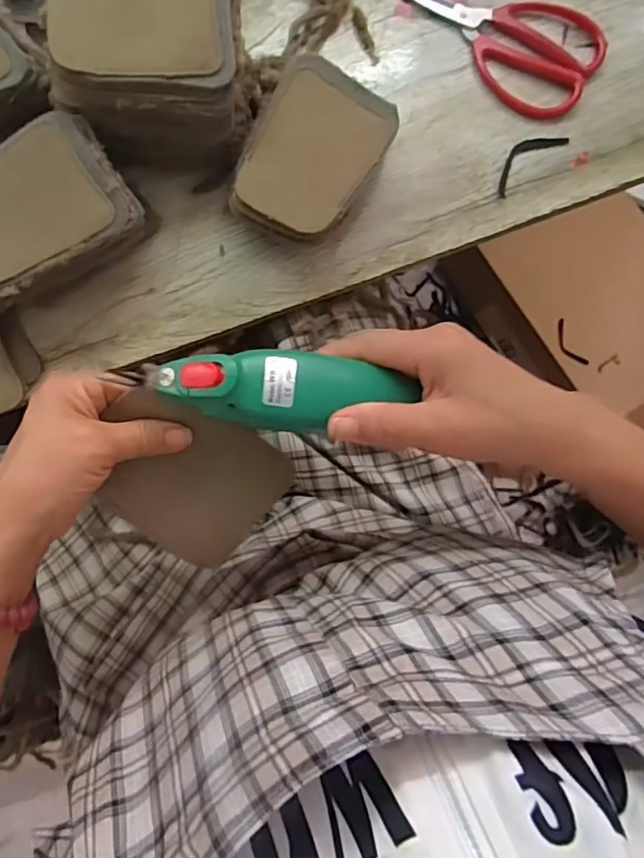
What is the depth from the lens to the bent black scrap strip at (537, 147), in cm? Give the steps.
Opposite edges: (497, 196), (567, 137)
Actual size parallel to the image plane: about 7.5 cm
Size in the image = sqrt((567 - 497)^2 + (196 - 137)^2) = 92 px
Focal length: about 590 px
Depth = focal length * actual size / size in the image = 590 * 7.5 / 92 = 48.1 cm
